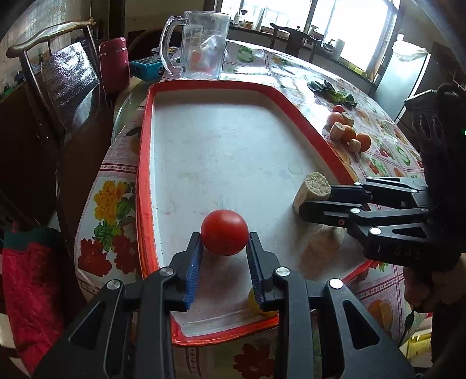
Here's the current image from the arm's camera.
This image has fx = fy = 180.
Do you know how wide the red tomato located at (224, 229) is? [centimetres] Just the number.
3.0
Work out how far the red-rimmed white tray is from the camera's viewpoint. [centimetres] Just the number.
20.0
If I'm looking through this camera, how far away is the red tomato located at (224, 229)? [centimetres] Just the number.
10.6
